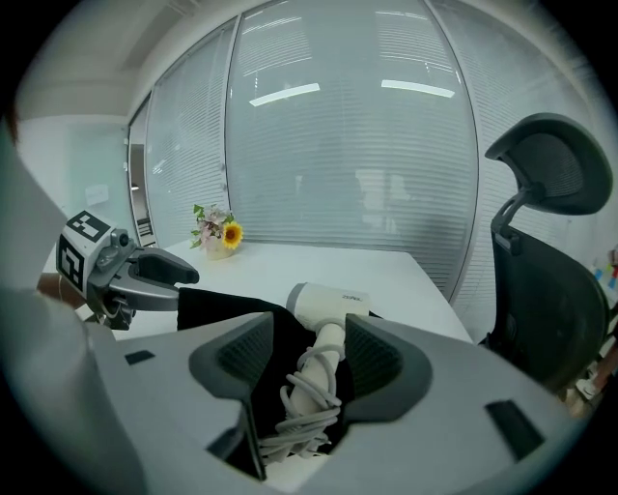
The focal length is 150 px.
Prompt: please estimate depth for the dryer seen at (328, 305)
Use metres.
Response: That's 0.182 metres.

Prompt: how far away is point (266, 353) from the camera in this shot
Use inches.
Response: That's 3.4 inches.

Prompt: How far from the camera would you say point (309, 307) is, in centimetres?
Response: Roughly 18.8 centimetres.

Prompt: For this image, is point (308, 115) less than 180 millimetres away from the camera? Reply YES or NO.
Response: NO.

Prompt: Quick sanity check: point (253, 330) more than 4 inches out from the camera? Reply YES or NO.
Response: NO.

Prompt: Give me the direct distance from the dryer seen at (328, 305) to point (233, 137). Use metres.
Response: Roughly 0.765 metres in a straight line.

